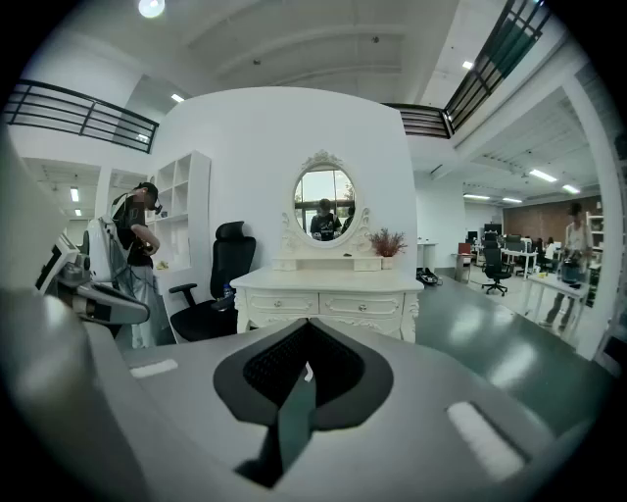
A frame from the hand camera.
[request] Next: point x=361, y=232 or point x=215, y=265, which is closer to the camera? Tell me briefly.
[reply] Should be point x=361, y=232.
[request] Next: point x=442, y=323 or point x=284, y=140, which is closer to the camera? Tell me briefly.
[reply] Should be point x=284, y=140.
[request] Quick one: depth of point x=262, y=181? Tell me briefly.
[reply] Estimated at 114.4 cm.
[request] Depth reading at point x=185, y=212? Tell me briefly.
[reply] 113.6 cm.
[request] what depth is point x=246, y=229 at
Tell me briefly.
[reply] 123.2 cm.
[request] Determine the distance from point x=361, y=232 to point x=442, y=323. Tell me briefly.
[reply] Somewhere around 154.2 cm.
